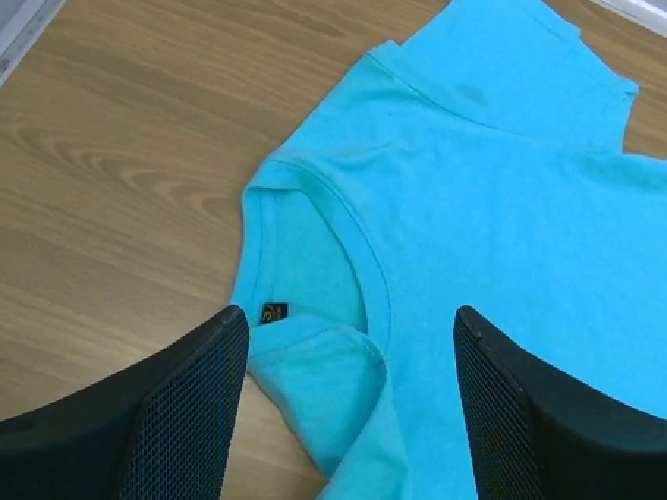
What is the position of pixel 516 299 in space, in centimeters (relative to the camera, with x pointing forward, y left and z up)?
(37.7, -12.2, -3.3)

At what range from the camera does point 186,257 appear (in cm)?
35.0

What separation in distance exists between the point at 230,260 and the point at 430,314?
0.422 feet

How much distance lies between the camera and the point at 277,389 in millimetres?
318

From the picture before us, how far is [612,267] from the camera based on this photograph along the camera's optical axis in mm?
399

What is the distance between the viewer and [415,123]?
406 millimetres

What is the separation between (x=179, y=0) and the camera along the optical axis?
1.345 feet

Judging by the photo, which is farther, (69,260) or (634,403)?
(634,403)

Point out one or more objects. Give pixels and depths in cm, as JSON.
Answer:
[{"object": "small dark tag", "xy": [276, 313], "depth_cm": 34.5}, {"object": "spread turquoise cloth t-shirt", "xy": [515, 228], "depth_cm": 39.5}]

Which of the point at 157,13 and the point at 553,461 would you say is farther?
the point at 157,13

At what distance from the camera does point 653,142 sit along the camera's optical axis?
0.45 m

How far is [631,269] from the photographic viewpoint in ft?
1.32

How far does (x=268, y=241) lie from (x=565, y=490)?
306mm

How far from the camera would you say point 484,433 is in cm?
10.9

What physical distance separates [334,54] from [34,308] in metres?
0.26

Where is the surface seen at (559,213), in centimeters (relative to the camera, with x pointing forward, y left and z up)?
(40.4, -16.3, 2.6)

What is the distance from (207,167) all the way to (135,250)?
2.70 inches

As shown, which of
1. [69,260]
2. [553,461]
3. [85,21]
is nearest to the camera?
[553,461]
